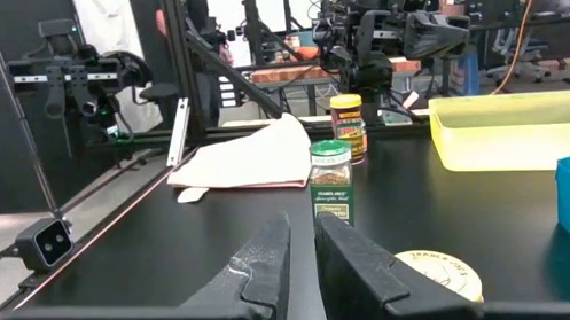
Query: If the camera focused exactly on the yellow lid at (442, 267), would the green-lidded jar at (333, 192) be blurred because it lies behind the focus or in front of the focus?
Result: behind the focus
Query: When rendering a z-buffer whose values increase with distance from the camera, which has the larger value, the yellow lid or the green-lidded jar?
Result: the green-lidded jar
Query: Is a rightward sweep from the image centre the one that risks meeting the yellow lid?
Result: yes
Query: If every pixel's x is replaced by image width minus x, does the green-lidded jar then sit to the left or right of the yellow lid?
Result: right
